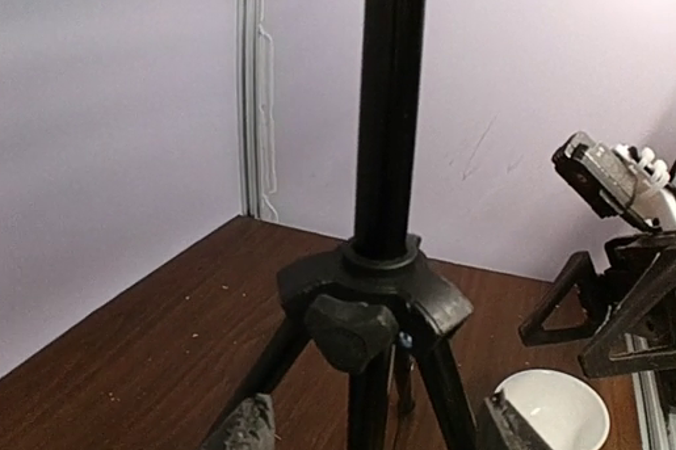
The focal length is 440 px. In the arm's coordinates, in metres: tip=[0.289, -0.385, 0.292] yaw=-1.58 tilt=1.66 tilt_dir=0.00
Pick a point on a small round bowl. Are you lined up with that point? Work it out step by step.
Small round bowl: at (563, 409)
Where the gripper would land if lowered straight down: below the picture
Offset right in the picture ≈ 0.196 m
Offset up in the picture ≈ 0.216 m
Picture right, in the arm's axes = (cos(yaw), sin(yaw)) = (cos(-1.58), sin(-1.58)) = (-0.009, -1.000)
Picture up, in the arm's axes = (-sin(yaw), cos(yaw)) = (1.000, -0.009)
Move = offset right * picture right + offset up * picture up = 0.196 * (-0.009, -1.000) + 0.216 * (1.000, -0.009) = (0.214, -0.198) m
Target = tip + move = (0.289, -0.385) + (0.214, -0.198) = (0.503, -0.583) m
Distance to move = sqrt(0.214^2 + (-0.198)^2) = 0.292 m
Lined up (within 0.02 m)? 0.292 >= 0.02, so no
